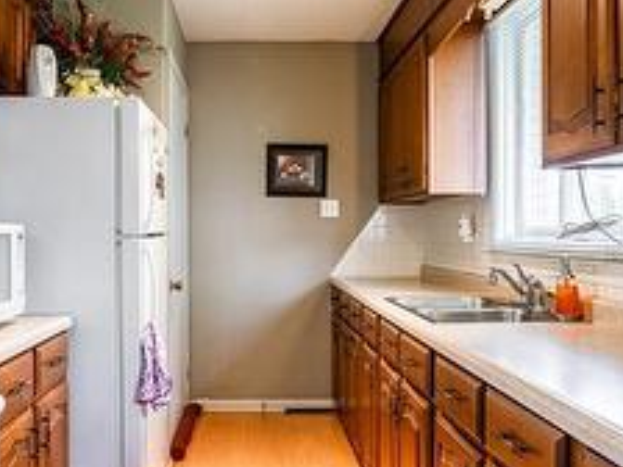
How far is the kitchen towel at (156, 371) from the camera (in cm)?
265.2
